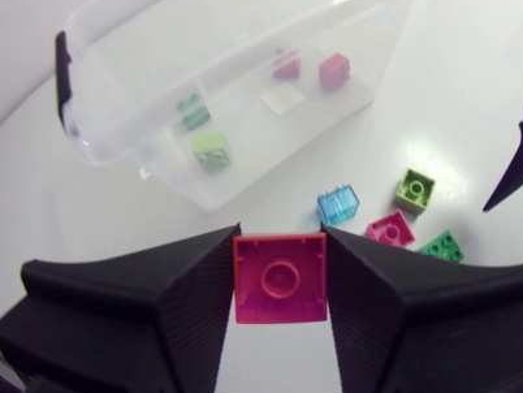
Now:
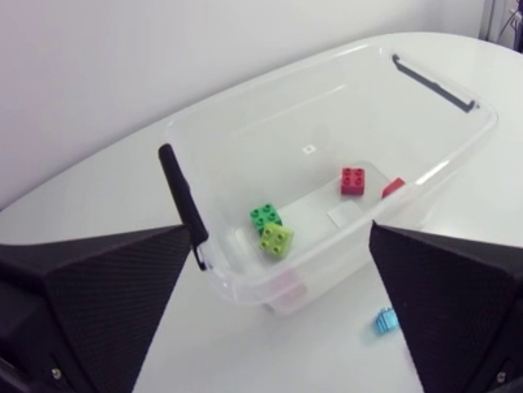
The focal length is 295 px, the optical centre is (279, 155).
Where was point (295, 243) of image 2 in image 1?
[227, 135]
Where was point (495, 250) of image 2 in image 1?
on the gripper
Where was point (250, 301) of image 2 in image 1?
[108, 160]
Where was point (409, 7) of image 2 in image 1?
out of view
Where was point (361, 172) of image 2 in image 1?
[296, 53]
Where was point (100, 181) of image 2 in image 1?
[44, 110]
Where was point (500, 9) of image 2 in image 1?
out of view
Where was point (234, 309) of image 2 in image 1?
[163, 210]
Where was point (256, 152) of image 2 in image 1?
[170, 35]
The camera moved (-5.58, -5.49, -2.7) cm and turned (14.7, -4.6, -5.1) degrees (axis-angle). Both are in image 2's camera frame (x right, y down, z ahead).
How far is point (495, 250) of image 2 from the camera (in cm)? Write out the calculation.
In image 1: it moves with the camera, so can't triangulate
Depth by eye ≈ 5.4 cm
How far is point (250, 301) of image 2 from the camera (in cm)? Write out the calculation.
In image 1: (108, 160)
Lens distortion: too large to triangulate
Depth by eye ≈ 15.2 cm
